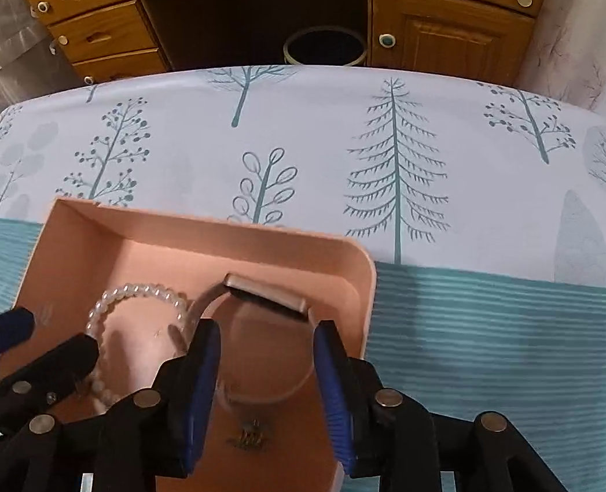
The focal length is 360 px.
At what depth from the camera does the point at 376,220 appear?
7.76 inches

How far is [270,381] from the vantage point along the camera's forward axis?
164 mm

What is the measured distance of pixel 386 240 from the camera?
0.630 ft

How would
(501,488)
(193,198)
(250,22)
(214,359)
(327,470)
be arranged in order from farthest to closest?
(250,22) → (193,198) → (327,470) → (214,359) → (501,488)

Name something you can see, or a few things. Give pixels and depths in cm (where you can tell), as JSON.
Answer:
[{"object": "bin", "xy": [323, 48], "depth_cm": 89.2}, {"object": "white pearl bracelet", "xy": [129, 290]}, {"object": "pink jewelry tray", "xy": [77, 224], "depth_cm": 18.0}, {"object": "watch", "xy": [268, 296], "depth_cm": 15.7}]

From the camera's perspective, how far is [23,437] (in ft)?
0.173

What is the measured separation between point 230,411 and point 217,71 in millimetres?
251

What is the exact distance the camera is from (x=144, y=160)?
0.231 meters

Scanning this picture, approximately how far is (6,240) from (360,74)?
0.317 metres

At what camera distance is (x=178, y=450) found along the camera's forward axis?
0.065 metres

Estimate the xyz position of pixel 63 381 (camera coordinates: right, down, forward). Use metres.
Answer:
(-0.087, 0.051, 0.102)

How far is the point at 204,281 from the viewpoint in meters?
0.189

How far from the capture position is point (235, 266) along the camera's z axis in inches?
7.47

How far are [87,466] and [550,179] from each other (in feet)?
0.920

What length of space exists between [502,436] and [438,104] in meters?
0.226

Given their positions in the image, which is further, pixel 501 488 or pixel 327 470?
pixel 327 470

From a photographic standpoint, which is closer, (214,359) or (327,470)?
(214,359)

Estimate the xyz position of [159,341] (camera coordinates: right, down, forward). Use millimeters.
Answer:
(-77, 52, 176)
